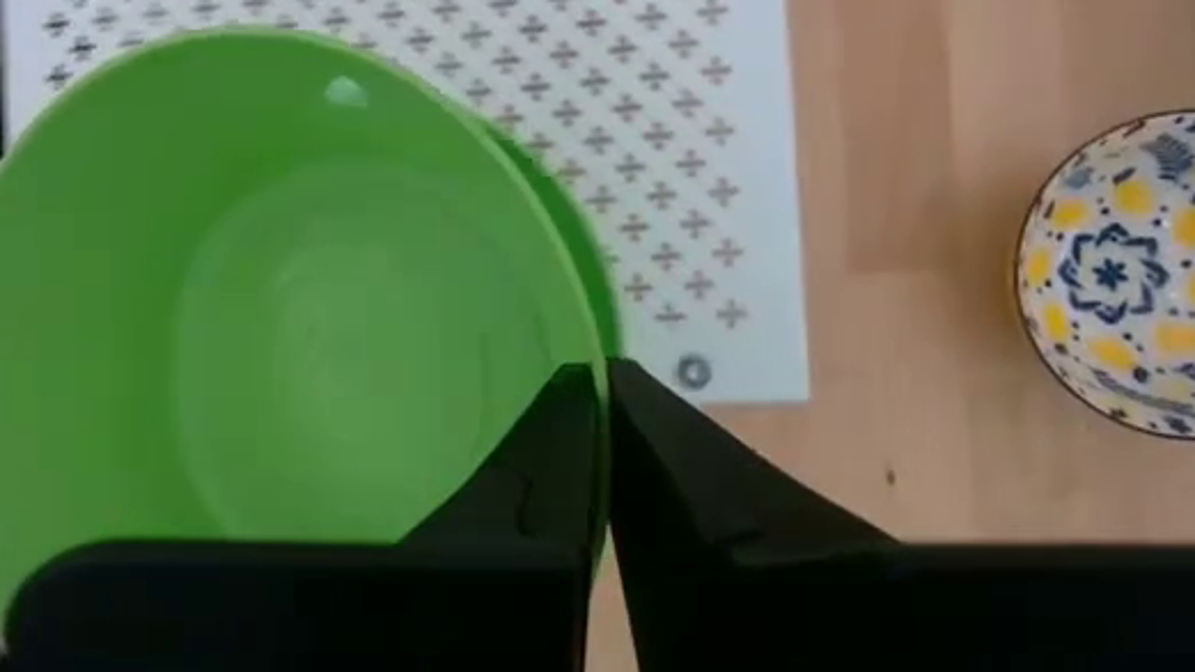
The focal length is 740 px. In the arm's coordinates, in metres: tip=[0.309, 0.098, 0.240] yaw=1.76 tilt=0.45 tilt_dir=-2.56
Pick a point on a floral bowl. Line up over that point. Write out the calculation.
Floral bowl: at (1134, 237)
Where the gripper would land: (636, 327)
Error right in the picture ≈ 0.210 m
Error up in the picture ≈ 0.040 m
Picture right, in the arm's axes = (cos(yaw), sin(yaw)) = (cos(1.76), sin(1.76)) = (-0.188, 0.982)
Picture up, in the arm's axes = (-sin(yaw), cos(yaw)) = (-0.982, -0.188)
Move = error right × picture right + error up × picture up = 0.210 × (-0.188, 0.982) + 0.040 × (-0.982, -0.188) = (-0.079, 0.199) m
New position = tip + move = (0.309, 0.098) + (-0.079, 0.199) = (0.230, 0.297) m
Length of the move = √((-0.079)² + 0.199²) = 0.214 m
Lined up before moving (within 0.02 m)? 0.214 ≥ 0.02, so no
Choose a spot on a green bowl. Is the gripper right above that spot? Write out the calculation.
Green bowl: at (271, 306)
Where the gripper would land: (636, 327)
Error right in the picture ≈ -0.068 m
Error up in the picture ≈ 0.012 m
Picture right, in the arm's axes = (cos(yaw), sin(yaw)) = (cos(1.76), sin(1.76)) = (-0.188, 0.982)
Picture up, in the arm's axes = (-sin(yaw), cos(yaw)) = (-0.982, -0.188)
Move = error right × picture right + error up × picture up = -0.068 × (-0.188, 0.982) + 0.012 × (-0.982, -0.188) = (0.001, -0.069) m
New position = tip + move = (0.309, 0.098) + (0.001, -0.069) = (0.310, 0.029) m
Length of the move = √(0.001² + (-0.069)²) = 0.069 m
Lined up (within 0.02 m)? 0.069 ≥ 0.02, so no
